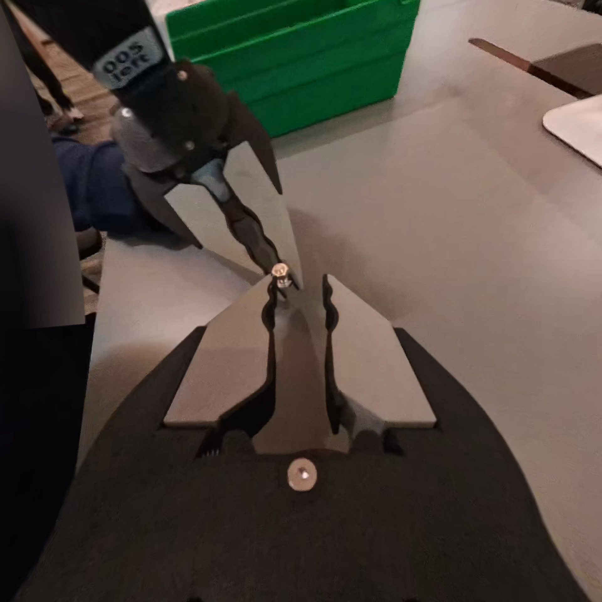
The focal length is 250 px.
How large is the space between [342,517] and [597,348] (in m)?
0.231

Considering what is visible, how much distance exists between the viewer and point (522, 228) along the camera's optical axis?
0.737 ft

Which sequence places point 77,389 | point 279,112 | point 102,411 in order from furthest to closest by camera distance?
point 279,112 > point 77,389 > point 102,411

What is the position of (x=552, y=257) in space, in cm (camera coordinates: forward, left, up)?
(20.7, -20.6, 3.6)

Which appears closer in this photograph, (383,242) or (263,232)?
(263,232)

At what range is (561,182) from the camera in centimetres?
24.2

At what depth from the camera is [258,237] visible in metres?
0.268

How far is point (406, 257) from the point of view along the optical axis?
22.9 cm

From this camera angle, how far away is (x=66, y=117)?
2.289 meters

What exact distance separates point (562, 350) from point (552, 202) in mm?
148

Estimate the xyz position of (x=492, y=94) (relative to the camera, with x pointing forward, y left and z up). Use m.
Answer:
(0.325, -0.247, 0.266)

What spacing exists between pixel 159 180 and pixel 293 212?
144 millimetres

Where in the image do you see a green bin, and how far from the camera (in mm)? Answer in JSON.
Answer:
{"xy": [293, 65], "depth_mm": 284}

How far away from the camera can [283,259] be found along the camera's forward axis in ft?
0.550

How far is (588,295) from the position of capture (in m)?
0.188

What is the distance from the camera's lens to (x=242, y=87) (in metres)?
0.285

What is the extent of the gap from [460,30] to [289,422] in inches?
25.78

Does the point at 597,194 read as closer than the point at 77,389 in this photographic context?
Yes
